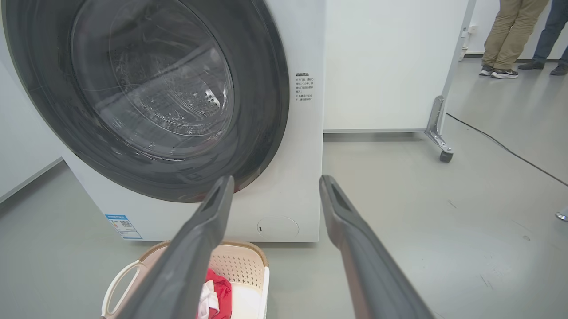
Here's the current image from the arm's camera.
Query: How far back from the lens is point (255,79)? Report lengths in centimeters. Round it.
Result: Around 35 centimeters.
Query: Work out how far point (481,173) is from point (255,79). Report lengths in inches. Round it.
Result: Around 37 inches.
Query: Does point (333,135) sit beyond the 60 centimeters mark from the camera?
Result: Yes.
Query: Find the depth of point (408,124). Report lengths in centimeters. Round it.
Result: Around 101 centimeters.
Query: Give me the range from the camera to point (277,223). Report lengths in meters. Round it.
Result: Around 0.57 meters.
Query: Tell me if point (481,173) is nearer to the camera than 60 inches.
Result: Yes.
